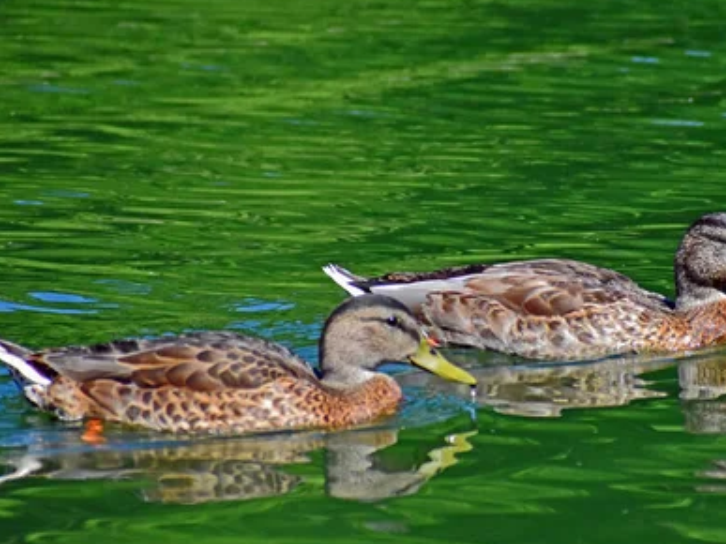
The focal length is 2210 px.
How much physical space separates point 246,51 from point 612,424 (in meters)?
12.4

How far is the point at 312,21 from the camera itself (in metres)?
25.6

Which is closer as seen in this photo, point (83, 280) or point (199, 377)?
point (199, 377)

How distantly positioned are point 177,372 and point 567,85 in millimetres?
11306

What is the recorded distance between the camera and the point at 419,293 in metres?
14.7

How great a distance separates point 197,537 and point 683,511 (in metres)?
2.34

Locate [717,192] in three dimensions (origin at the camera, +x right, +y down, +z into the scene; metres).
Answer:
(2.98, -0.67, 18.50)

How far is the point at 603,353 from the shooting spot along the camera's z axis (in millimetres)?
14447

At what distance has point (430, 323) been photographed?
14.7m

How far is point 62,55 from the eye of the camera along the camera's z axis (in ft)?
77.2

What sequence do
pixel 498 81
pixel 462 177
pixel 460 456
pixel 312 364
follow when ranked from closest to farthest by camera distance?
pixel 460 456, pixel 312 364, pixel 462 177, pixel 498 81

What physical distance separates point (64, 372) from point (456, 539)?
118 inches

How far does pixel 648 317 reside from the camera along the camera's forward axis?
14535mm

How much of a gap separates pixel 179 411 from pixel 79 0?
605 inches

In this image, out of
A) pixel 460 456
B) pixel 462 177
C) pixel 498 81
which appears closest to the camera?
pixel 460 456

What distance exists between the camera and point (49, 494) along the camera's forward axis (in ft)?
35.2

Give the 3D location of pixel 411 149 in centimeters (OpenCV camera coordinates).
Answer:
(44, -111, 1990)

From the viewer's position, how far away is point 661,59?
78.0ft

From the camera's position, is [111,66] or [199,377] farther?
[111,66]

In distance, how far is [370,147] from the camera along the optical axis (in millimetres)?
19945

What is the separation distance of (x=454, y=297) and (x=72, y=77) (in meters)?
8.98

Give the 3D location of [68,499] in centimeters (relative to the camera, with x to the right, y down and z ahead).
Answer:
(-142, 110, 1064)
